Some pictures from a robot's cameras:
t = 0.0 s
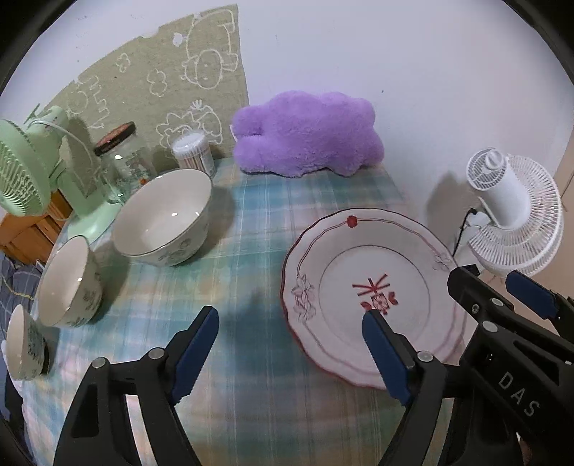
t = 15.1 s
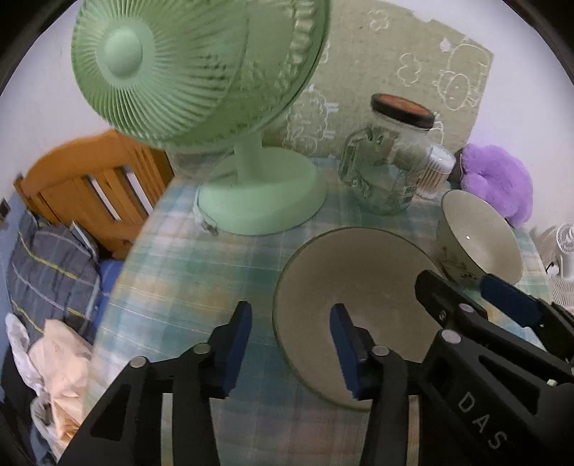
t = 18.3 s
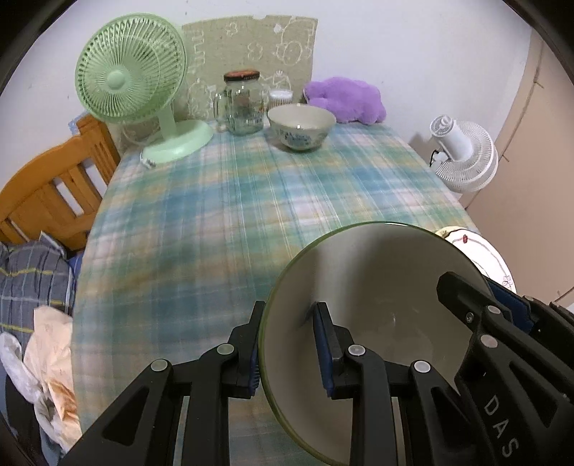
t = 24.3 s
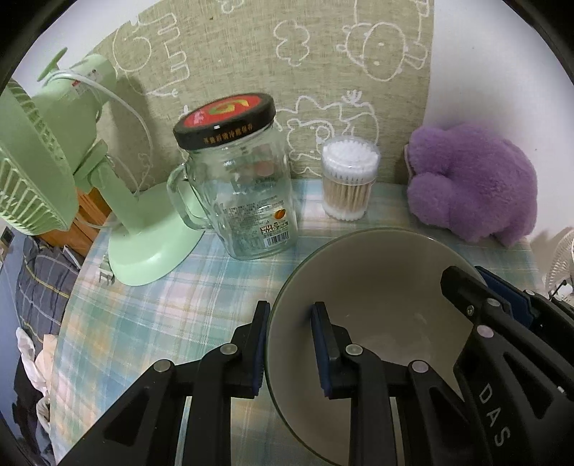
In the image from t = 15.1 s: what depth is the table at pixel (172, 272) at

About 21.2 cm from the camera.

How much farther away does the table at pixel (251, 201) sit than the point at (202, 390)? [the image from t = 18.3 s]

The table at pixel (251, 201) is 25.6 cm farther back.

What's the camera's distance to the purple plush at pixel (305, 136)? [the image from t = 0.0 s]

26.3 cm, roughly.

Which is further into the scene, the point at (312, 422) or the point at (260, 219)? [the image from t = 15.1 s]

The point at (260, 219) is further.

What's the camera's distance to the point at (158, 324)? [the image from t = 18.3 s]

20.5 cm, roughly.

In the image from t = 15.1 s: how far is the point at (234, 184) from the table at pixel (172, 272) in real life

Best guess: 13.2 cm.

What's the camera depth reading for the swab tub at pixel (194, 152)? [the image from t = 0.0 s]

Around 27.5 cm.

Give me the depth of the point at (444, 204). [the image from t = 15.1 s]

It's about 18.1 cm away.

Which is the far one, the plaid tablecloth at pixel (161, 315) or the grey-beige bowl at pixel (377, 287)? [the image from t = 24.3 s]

The plaid tablecloth, it's more distant.

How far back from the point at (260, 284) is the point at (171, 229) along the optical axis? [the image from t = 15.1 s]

Depth difference is 4.1 cm.

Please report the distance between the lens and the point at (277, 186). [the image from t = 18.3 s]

32.8 cm, roughly.

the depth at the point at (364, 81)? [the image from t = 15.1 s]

About 22.9 cm from the camera.

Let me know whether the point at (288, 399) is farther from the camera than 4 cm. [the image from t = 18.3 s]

yes

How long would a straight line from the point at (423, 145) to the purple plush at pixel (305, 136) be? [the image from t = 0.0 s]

Estimated: 28.8 cm.

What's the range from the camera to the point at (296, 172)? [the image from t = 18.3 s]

About 35.0 cm from the camera.

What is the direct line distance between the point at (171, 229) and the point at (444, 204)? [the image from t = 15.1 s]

Best guess: 31.3 cm.

